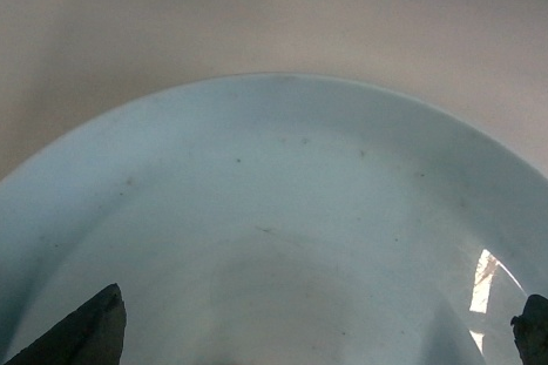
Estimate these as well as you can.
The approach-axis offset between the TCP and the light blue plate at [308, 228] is 3.1 cm.
